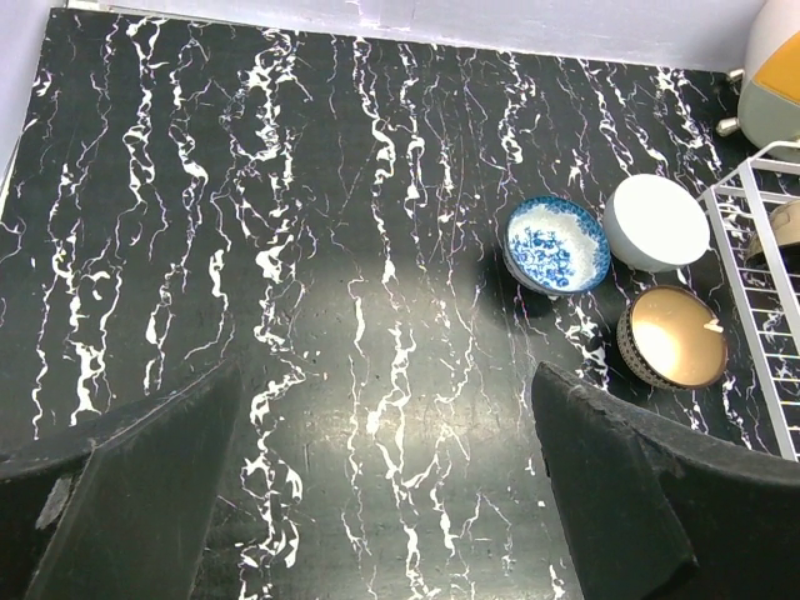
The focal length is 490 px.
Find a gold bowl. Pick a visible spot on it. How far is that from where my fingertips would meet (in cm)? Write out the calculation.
Where the fingertips would meet: pixel (384, 365), depth ≈ 14.9 cm
Gold bowl: pixel (670, 340), depth ≈ 53.1 cm
Forward = object depth - fingertip depth = 53.1 - 14.9 = 38.2 cm
Right of the fingertips ≈ 30.7 cm
Down from the fingertips ≈ 2.2 cm
Straight-line distance = √(forward² + right² + down²) = √(38.2² + 30.7² + 2.2²) = 49.1 cm
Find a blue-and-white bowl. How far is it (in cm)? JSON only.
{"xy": [556, 253], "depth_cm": 56.1}
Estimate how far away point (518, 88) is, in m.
0.676
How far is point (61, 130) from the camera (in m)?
0.521
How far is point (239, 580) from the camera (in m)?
0.394
